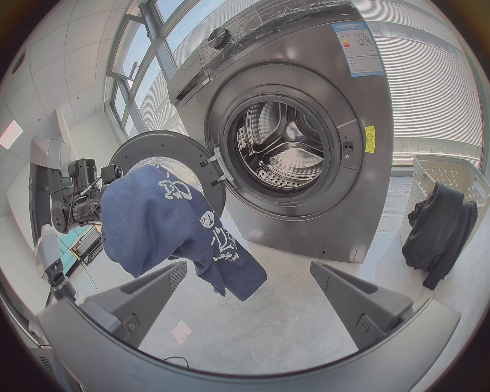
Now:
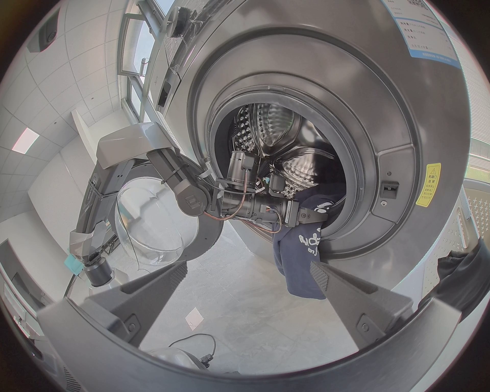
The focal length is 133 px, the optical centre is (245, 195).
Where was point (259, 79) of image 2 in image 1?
[272, 87]
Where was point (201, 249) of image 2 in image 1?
hidden
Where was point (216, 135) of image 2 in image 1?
[231, 123]
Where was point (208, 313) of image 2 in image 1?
[209, 303]
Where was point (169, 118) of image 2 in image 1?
[184, 111]
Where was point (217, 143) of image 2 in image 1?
[230, 130]
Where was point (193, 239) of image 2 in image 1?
hidden
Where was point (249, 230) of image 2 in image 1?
[247, 210]
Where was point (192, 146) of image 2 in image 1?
[204, 134]
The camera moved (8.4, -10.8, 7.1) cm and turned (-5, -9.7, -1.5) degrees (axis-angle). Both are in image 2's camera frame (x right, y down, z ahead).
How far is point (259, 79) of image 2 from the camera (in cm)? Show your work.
Same point in image 1: (272, 87)
Lens distortion: too large to triangulate
Depth by eye ≈ 13.0 cm
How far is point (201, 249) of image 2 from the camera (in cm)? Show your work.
Same point in image 1: hidden, so can't triangulate
Depth by eye ≈ 46.6 cm
